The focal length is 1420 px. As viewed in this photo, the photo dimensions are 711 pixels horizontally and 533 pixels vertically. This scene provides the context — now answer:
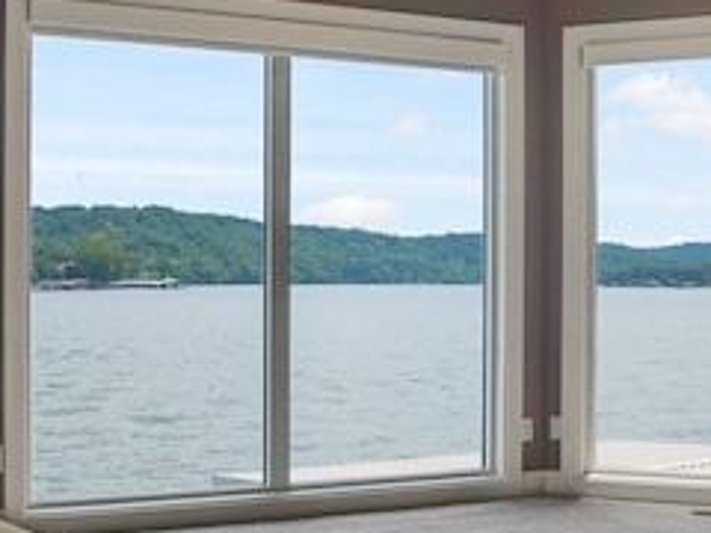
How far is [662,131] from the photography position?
23.1ft

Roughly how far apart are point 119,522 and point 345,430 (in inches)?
47.9

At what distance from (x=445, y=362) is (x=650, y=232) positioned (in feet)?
3.92

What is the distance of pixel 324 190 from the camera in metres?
6.59

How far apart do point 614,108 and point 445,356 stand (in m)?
1.48

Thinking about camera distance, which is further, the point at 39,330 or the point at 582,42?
the point at 582,42

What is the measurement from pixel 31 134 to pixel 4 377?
101 cm

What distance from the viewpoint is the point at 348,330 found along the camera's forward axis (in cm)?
666

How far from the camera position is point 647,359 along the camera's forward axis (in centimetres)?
706

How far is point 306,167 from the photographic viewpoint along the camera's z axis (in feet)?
21.4

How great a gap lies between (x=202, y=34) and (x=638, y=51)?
216cm

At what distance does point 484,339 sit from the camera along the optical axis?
23.1 feet

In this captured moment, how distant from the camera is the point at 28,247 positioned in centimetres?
575

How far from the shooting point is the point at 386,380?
22.2ft

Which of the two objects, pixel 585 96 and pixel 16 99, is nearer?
pixel 16 99

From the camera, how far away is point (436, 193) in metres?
6.92

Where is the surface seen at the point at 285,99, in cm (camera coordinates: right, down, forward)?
(-32, -76, 644)

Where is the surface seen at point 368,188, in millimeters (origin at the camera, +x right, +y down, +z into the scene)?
(60, -371, 6703)

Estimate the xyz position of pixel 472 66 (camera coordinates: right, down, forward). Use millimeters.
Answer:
(560, -963, 6865)

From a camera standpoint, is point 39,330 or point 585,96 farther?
point 585,96

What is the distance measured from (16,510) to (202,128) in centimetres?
183
